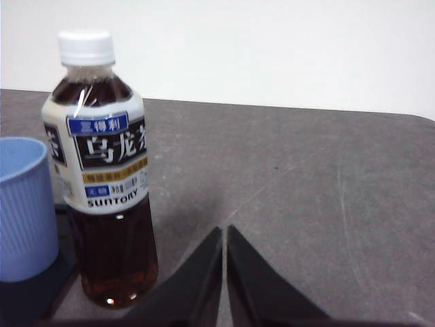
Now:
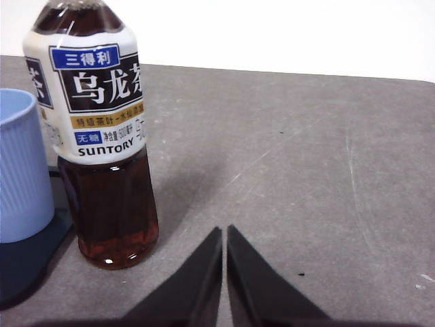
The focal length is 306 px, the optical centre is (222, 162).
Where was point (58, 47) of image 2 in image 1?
[74, 117]
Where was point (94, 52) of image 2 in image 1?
[106, 120]
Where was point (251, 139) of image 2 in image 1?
[247, 175]
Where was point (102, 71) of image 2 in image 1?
[112, 136]
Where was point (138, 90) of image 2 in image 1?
[143, 147]
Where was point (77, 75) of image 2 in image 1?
[90, 139]
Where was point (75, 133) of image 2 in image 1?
[86, 188]
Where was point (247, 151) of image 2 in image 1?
[243, 187]
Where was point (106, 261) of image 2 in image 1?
[108, 300]
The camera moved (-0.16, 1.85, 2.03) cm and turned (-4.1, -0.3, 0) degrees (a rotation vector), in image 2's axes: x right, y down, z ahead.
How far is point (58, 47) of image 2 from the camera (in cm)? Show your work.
In image 1: (74, 117)
Lens distortion: small
Corrected for the turn = (74, 117) rotated by (4.1, 0.3, 0) degrees = (74, 94)
Shift in y = 94 - 47 = 47 px
Pixels from centre = 94 - 162 = -68 px
Depth = (focal length · move down - pixels from centre · move ahead) / shift = (306 · 1.85 - (-68) · 2.03) / 47 = (566.1 - (-138.04)) / 47 = 704.14 / 47 = 15.0 cm
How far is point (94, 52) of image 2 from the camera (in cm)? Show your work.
In image 1: (106, 120)
Lens distortion: small
Corrected for the turn = (106, 120) rotated by (4.1, 0.3, 0) degrees = (106, 98)
Shift in y = 98 - 52 = 46 px
Pixels from centre = 98 - 162 = -64 px
Depth = (focal length · move down - pixels from centre · move ahead) / shift = (306 · 1.85 - (-64) · 2.03) / 46 = (566.1 - (-129.92)) / 46 = 696.02 / 46 = 15.1 cm
